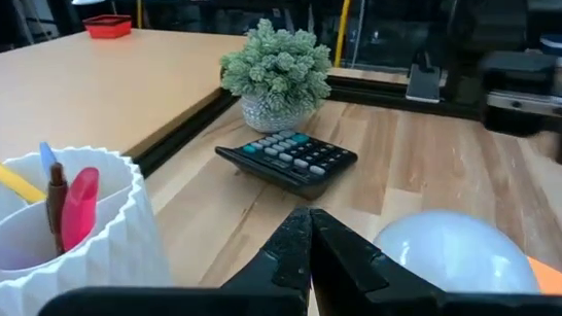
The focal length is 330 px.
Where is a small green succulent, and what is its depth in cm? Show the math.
Pixel: (276, 72)
Edges: (226, 54), (328, 85)
Size in the image = sqrt((328 - 226)^2 + (85 - 54)^2) = 107 px
Real size ≈ 14.5 cm
Depth = focal length * real size / size in the image = 330 * 14.5 / 107 = 44.7 cm
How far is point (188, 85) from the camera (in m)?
0.687
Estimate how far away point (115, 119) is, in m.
0.550
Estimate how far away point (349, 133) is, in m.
0.490
